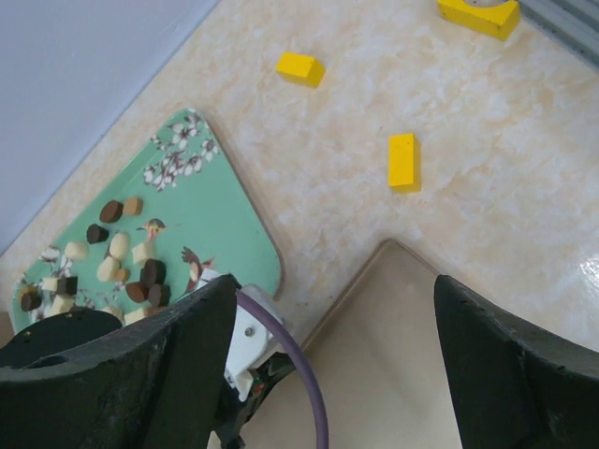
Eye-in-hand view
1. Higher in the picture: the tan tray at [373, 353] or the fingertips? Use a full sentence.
In the picture, the fingertips appear higher than the tan tray at [373, 353].
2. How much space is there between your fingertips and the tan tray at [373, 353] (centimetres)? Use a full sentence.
The gap from the gripper tips to the tan tray is around 25.3 cm.
